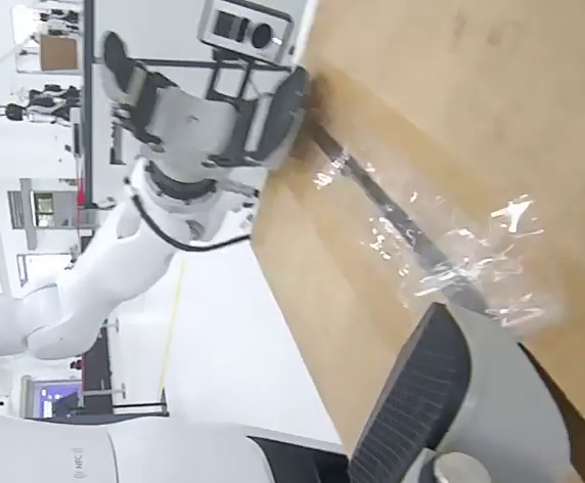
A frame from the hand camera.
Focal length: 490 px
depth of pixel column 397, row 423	9.9 centimetres.
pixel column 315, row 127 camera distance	32.0 centimetres.
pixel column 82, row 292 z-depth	57.9 centimetres.
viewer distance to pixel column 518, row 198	19.0 centimetres.
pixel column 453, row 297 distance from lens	21.5 centimetres.
